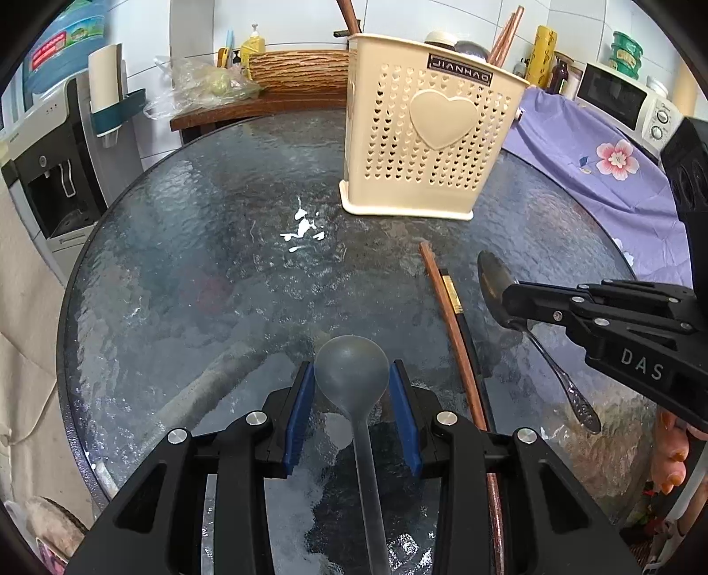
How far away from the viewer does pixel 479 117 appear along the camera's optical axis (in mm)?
161

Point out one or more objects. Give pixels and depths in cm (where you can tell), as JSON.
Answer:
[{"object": "translucent grey spoon", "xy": [352, 367], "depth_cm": 12.1}, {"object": "round glass table", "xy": [186, 230]}, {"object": "cream utensil holder", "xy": [425, 133], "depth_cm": 17.4}, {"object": "brown wooden chopstick", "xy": [447, 319], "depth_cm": 17.0}, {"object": "metal spoon", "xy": [496, 279], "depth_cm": 14.8}]

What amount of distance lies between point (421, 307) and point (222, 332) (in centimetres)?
12.9

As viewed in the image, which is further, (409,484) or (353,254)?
(353,254)

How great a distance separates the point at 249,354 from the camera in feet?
0.478

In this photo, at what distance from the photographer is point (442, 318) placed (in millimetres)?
174

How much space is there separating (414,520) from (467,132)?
260 mm

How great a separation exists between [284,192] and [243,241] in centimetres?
8.0

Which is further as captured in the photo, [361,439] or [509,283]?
[509,283]

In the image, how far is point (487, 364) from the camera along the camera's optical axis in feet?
0.506

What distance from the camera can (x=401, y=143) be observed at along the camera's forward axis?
0.599ft

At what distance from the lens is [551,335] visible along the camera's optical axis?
17.3cm

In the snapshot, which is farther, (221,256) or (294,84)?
(294,84)

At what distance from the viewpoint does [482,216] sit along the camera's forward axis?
10.34 inches

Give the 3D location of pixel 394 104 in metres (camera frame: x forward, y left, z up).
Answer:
(0.155, -0.029, 0.136)

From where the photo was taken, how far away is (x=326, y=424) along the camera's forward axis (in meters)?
0.126

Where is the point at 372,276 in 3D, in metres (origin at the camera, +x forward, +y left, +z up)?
(0.191, -0.013, 0.015)

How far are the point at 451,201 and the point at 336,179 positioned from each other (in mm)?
124
